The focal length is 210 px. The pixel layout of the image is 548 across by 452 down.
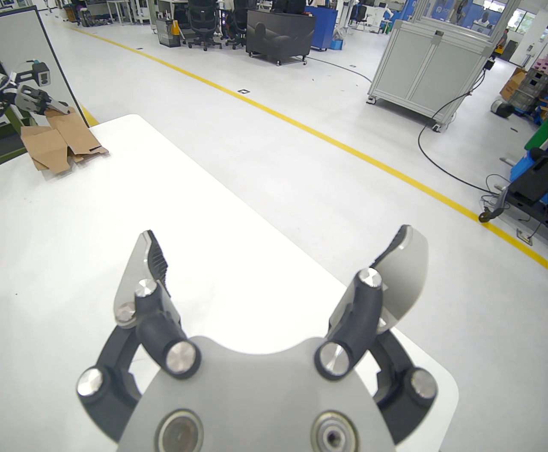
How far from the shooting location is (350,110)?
7.614ft

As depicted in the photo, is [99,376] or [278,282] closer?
[99,376]

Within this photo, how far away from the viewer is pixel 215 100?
2.13 m

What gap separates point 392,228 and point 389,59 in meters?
2.06

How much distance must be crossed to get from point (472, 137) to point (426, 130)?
27.13 inches

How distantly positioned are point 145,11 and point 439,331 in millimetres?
6286

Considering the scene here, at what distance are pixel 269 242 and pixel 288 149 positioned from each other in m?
1.44

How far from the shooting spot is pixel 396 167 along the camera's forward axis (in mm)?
1668

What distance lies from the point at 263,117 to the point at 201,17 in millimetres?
2651

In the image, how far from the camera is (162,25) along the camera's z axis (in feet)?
10.17

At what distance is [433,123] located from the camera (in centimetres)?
231.5

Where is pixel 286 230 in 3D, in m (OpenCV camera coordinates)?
(0.117, 0.086, 1.169)

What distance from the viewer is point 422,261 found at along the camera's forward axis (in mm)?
79

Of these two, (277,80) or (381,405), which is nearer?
(381,405)

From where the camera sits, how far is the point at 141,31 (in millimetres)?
3836

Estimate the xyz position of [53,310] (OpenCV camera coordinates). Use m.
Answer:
(-0.323, 0.146, 0.291)

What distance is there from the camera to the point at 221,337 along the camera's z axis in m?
0.29

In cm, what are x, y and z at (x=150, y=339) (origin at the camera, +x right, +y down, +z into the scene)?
(-3.8, 4.1, 6.6)

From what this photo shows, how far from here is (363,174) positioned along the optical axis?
61.25 inches

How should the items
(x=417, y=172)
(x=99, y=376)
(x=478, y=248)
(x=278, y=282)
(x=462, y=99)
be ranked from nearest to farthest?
(x=99, y=376), (x=278, y=282), (x=478, y=248), (x=417, y=172), (x=462, y=99)

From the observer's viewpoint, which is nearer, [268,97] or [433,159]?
[433,159]

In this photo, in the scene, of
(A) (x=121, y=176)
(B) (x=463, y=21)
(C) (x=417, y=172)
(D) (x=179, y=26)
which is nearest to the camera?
(A) (x=121, y=176)

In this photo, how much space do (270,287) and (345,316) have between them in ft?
0.92
